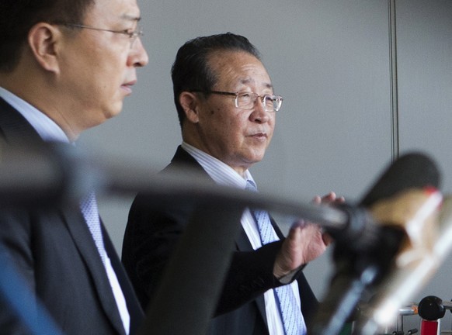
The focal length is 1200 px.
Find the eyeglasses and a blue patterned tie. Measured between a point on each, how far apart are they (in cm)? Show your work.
Eyeglasses: pixel (252, 99), depth ≈ 224.8 cm
Blue patterned tie: pixel (93, 221), depth ≈ 160.7 cm
Gap across the image ≈ 30.1 cm
Depth gap = 224.8 - 160.7 = 64.1 cm
Straight-line distance = sqrt(gap across the image^2 + depth gap^2) = sqrt(30.1^2 + 64.1^2) = 70.8 cm
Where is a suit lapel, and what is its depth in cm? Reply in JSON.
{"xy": [241, 236], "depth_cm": 204.7}
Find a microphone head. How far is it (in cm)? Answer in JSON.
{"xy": [404, 177], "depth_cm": 112.8}
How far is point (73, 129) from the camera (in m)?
1.66
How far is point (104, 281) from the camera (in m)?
1.55
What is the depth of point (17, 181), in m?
0.92
